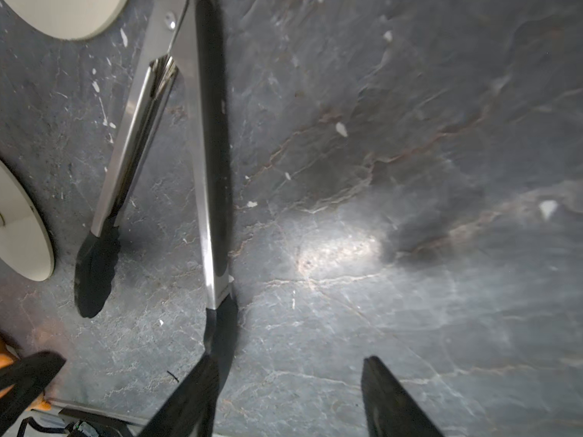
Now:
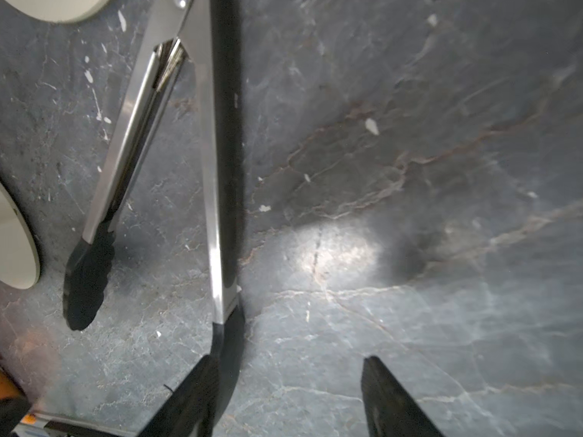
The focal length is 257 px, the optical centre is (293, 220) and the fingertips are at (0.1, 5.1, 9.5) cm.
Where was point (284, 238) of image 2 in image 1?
[270, 231]
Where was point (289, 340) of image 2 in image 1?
[278, 326]
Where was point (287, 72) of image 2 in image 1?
[267, 82]
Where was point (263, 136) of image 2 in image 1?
[248, 138]
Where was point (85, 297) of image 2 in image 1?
[94, 287]
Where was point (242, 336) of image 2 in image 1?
[235, 324]
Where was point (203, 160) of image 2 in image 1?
[196, 160]
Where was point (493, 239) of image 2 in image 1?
[452, 231]
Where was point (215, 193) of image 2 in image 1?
[205, 190]
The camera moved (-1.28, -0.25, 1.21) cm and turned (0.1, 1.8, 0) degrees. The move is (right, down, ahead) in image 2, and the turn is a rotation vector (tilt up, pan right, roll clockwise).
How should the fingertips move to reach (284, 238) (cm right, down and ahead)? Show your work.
In image 1: (270, 231)
Lens distortion: small
Corrected for the turn = (270, 231) rotated by (-0.1, -1.8, 0) degrees = (262, 231)
Parallax in x = 262 - 284 = -22 px
Pixels from centre = 262 - 293 = -31 px
Depth = (focal length · move right - pixels from centre · move ahead) / parallax = (257 · (-1.28) - (-31) · 1.21) / (-22) = (-328.96 - (-37.51)) / (-22) = -291.45 / (-22) = 13.2 cm
Right of the camera = (x - centre x) · depth / focal length = (284 - 293) · 13.2 / 257 = -0.5 cm
Down from the camera = (y - centre y) · depth / focal length = (238 - 220) · 13.2 / 257 = 0.9 cm
Offset = (right, down, depth) - fingertips = (-0.5, 0.9, 13.2) - (0.1, 5.1, 9.5) = (-0.6, -4.2, 3.7) cm
Is that point where the fingertips would close? no
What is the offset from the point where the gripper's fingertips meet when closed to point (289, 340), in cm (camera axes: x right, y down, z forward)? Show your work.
In image 1: (278, 326)
Lens distortion: small
Corrected for the turn = (278, 326) rotated by (-0.1, -1.8, 0) degrees = (270, 327)
Parallax in x = 270 - 289 = -19 px
Pixels from centre = 270 - 293 = -23 px
Depth = (focal length · move right - pixels from centre · move ahead) / parallax = (257 · (-1.28) - (-23) · 1.21) / (-19) = (-328.96 - (-27.83)) / (-19) = -301.13 / (-19) = 15.8 cm
Right of the camera ≈ -0.3 cm
Down from the camera ≈ 6.9 cm
Offset = (right, down, depth) - fingertips = (-0.3, 6.9, 15.8) - (0.1, 5.1, 9.5) = (-0.4, 1.8, 6.3) cm
Is that point where the fingertips would close? no
